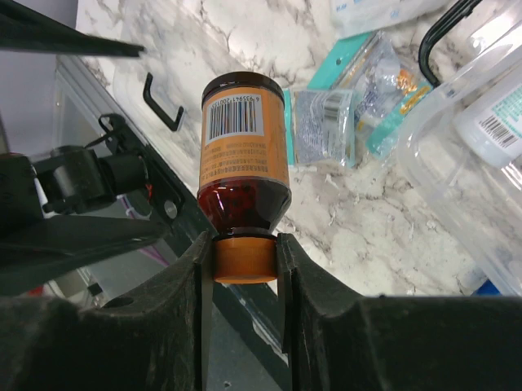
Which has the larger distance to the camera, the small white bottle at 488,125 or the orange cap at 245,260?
That's the small white bottle.
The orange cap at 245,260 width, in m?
Roughly 0.020 meters.
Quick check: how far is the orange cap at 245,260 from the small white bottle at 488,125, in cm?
Best guess: 17.2 centimeters.
